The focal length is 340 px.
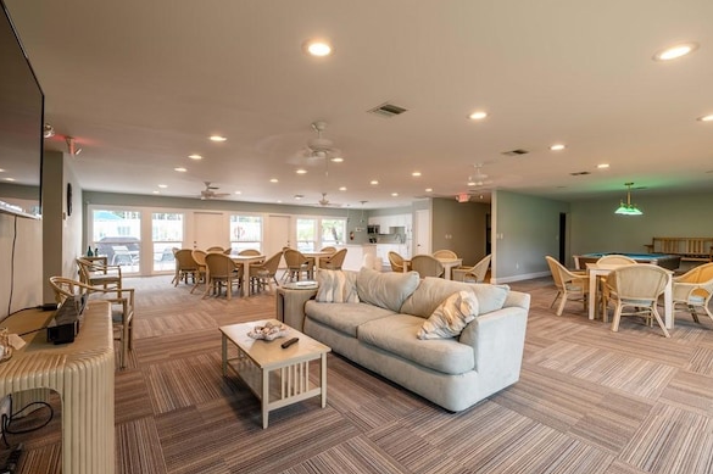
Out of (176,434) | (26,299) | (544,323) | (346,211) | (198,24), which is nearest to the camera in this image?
(198,24)

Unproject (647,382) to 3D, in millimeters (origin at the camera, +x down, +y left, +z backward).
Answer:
(1224, -2456, -2883)

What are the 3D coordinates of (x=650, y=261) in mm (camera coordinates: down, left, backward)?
(491, -5895, -6865)

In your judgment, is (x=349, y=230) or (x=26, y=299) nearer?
(x=26, y=299)

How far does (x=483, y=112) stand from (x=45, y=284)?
19.6ft

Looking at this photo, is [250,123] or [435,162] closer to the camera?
[250,123]

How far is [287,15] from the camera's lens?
1.70 m

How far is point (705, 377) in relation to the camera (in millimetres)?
2966

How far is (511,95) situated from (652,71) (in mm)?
850

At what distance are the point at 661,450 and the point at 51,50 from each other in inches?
170

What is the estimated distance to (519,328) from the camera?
2727 mm

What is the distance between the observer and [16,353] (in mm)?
1438

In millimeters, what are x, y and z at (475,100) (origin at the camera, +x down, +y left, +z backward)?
(-1109, -970, -2784)

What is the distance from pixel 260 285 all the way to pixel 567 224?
9.89 metres

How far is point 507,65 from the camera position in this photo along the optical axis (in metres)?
2.19

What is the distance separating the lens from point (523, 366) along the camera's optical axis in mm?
3208

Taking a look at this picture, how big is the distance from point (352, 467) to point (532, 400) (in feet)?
4.99

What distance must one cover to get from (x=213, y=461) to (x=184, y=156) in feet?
13.8

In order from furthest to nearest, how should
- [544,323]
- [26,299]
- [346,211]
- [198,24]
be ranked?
[346,211]
[544,323]
[26,299]
[198,24]

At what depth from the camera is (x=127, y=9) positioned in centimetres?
166

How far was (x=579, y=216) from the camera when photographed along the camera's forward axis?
11.0 metres

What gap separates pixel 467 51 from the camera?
2.03 metres

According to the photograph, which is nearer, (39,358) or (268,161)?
(39,358)
